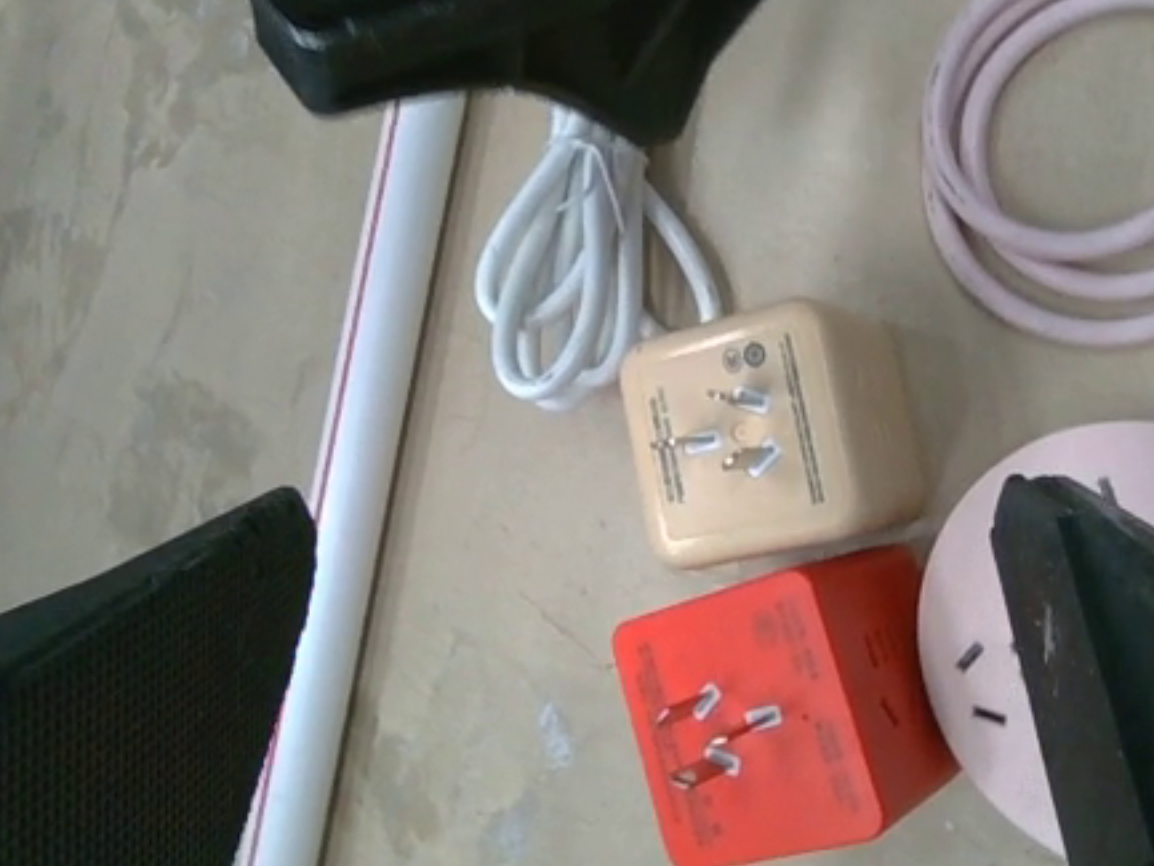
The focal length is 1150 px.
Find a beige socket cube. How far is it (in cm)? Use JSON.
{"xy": [776, 454], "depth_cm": 26.4}
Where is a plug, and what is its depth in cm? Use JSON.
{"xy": [784, 723], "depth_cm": 25.5}
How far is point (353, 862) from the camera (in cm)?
39.0
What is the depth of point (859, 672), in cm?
25.6
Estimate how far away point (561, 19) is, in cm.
20.0
